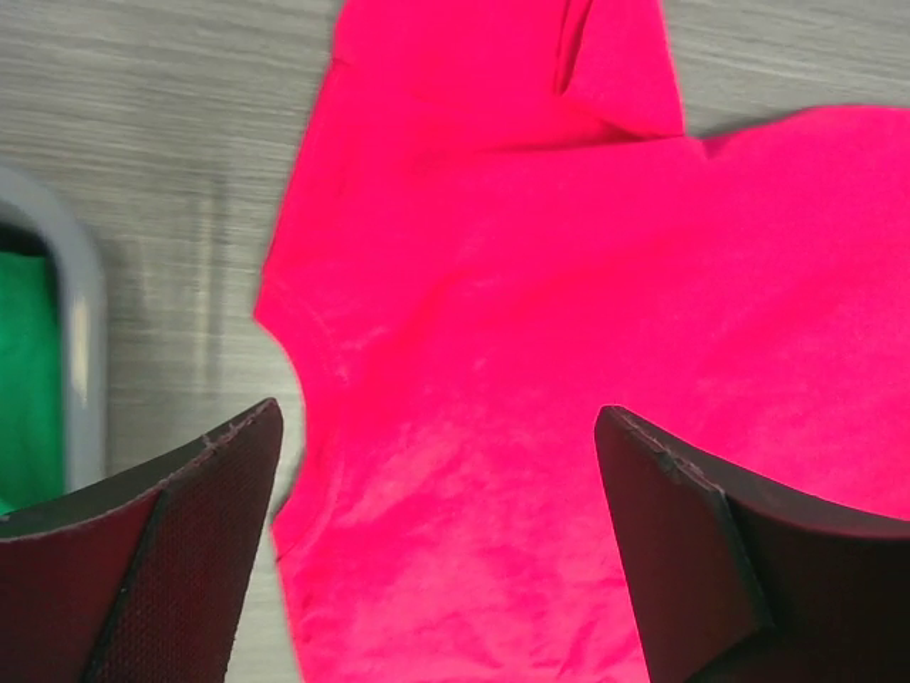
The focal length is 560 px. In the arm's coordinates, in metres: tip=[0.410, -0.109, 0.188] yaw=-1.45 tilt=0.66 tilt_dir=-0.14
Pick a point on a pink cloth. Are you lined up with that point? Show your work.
Pink cloth: at (509, 255)
Spot straight below the gripper: (387, 304)
Offset right in the picture ≈ 0.069 m
Offset up in the picture ≈ 0.025 m
Picture right, in the arm's axes = (cos(yaw), sin(yaw)) = (cos(-1.45), sin(-1.45)) = (0.121, -0.993)
Picture up, in the arm's axes = (-sin(yaw), cos(yaw)) = (0.993, 0.121)
Move = offset right × picture right + offset up × picture up = 0.069 × (0.121, -0.993) + 0.025 × (0.993, 0.121) = (0.033, -0.065) m
Target = tip + move = (0.410, -0.109) + (0.033, -0.065) = (0.443, -0.174) m
Distance to move = √(0.033² + (-0.065)²) = 0.073 m
Lined up (within 0.02 m)? 0.073 ≥ 0.02, so no
